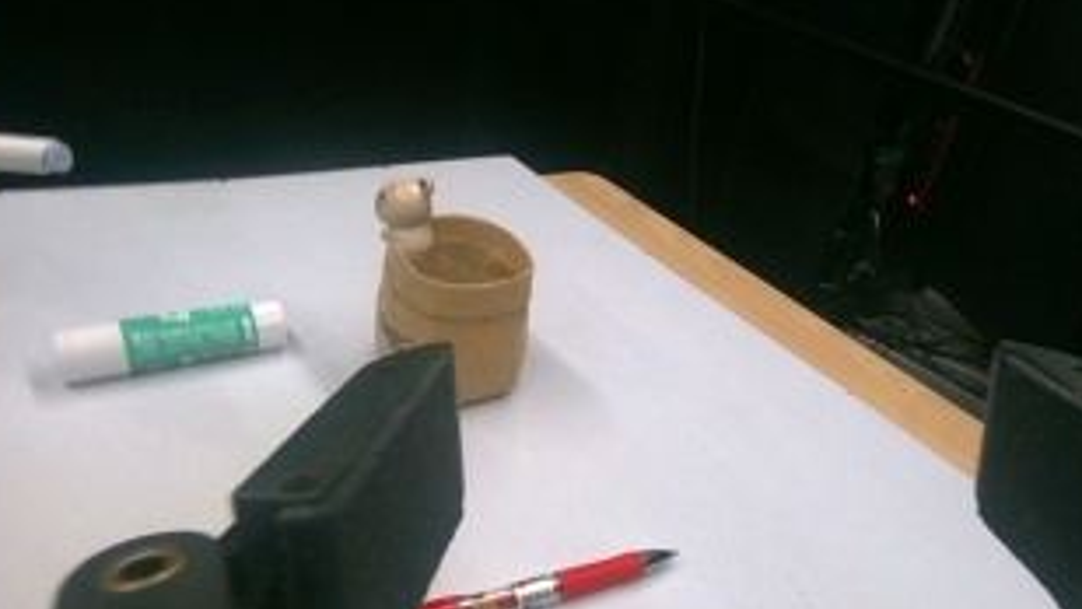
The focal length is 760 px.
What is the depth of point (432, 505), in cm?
8.3
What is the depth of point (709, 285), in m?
0.623
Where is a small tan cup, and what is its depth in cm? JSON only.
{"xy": [453, 295], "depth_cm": 35.3}
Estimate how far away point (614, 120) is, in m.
1.605
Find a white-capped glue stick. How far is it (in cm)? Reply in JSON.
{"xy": [166, 341], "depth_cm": 36.4}
